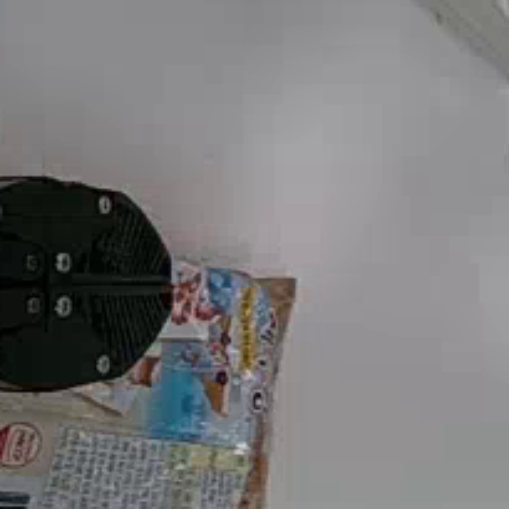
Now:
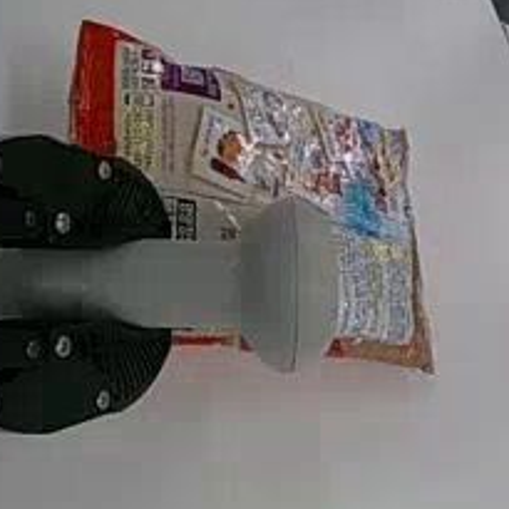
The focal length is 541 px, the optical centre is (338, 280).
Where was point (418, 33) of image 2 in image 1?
[405, 133]
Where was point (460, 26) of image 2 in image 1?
[463, 131]
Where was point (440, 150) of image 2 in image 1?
[376, 285]
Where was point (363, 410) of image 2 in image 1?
out of view
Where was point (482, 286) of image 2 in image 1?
[363, 468]
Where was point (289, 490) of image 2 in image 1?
out of view
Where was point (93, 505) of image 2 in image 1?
out of view
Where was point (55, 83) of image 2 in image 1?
out of view
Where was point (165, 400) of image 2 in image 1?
out of view
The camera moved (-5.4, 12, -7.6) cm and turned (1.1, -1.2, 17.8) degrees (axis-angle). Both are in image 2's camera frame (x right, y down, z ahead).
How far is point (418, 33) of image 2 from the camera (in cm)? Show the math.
In image 1: (405, 133)
Lens distortion: small
Corrected for the turn = (405, 133) rotated by (-1.1, 1.2, -17.8) degrees = (370, 129)
Disparity in y = 129 − 33 = 96 px
Pixels from centre = 129 − 280 = -151 px
Depth = (focal length × move down − pixels from centre × move ahead) ÷ disparity = (541 × 12 − (-151) × (-7.6)) ÷ 96 = (6492 − 1147.6) ÷ 96 = 5344.4 ÷ 96 = 55.7 cm
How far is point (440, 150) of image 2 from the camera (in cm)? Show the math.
In image 1: (376, 285)
Lens distortion: small
Corrected for the turn = (376, 285) rotated by (-1.1, 1.2, -17.8) degrees = (389, 282)
Disparity in y = 282 − 150 = 132 px
Pixels from centre = 282 − 280 = 2 px
Depth = (focal length × move down − pixels from centre × move ahead) ÷ disparity = (541 × 12 − 2 × (-7.6)) ÷ 132 = (6492 − (-15.2)) ÷ 132 = 6507.2 ÷ 132 = 49.3 cm
